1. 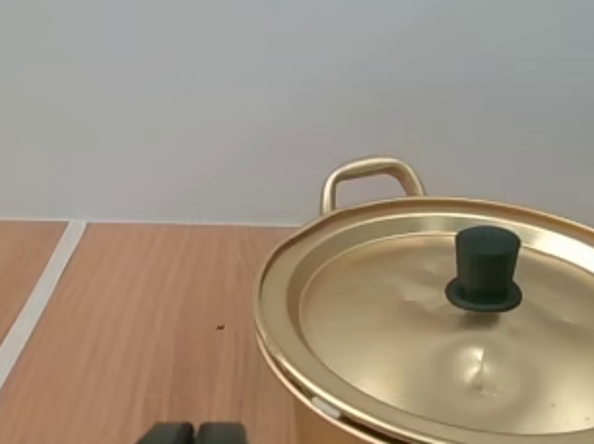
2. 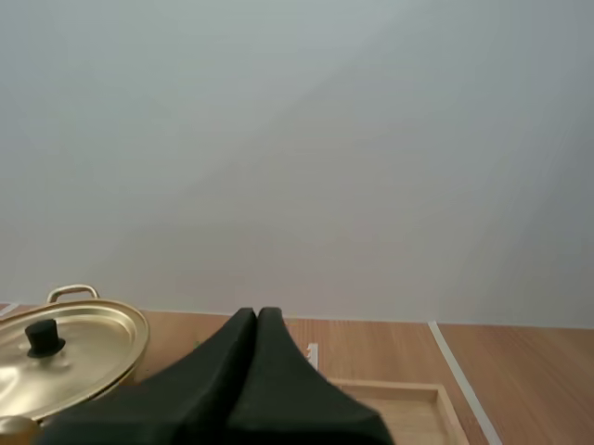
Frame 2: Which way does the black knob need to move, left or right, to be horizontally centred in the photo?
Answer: right
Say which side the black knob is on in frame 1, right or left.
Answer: right
